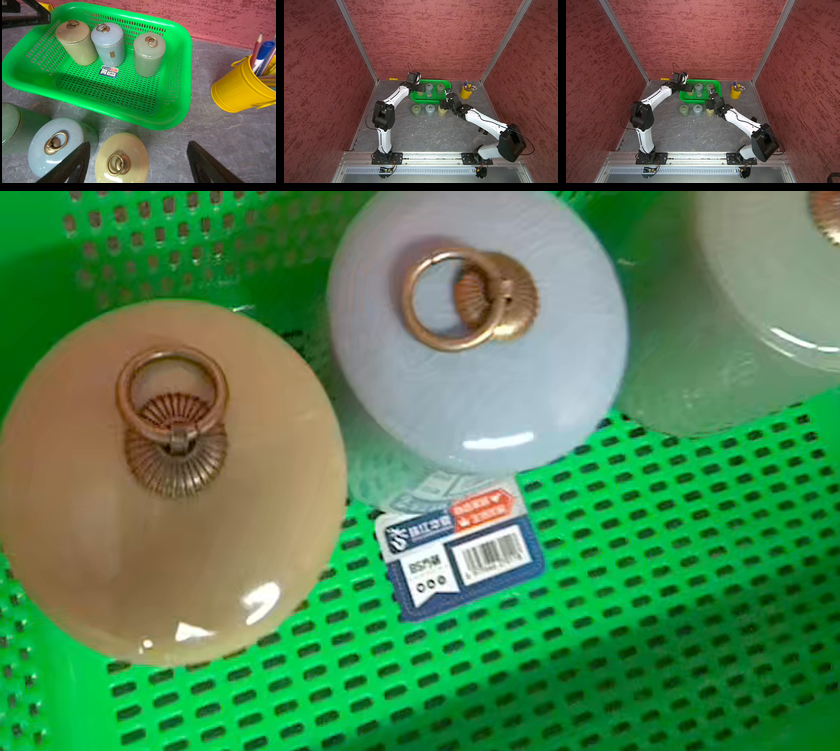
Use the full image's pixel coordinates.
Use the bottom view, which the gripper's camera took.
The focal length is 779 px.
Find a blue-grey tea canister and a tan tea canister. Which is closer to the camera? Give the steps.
Blue-grey tea canister: pixel (476, 355), depth ≈ 18.9 cm
Tan tea canister: pixel (169, 513), depth ≈ 16.5 cm
Compare the depths: 16.5 < 18.9
Answer: tan tea canister
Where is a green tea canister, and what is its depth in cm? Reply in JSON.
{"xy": [779, 273], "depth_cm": 21.5}
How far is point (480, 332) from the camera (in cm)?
18.5
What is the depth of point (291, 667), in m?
0.250
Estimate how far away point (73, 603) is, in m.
0.161
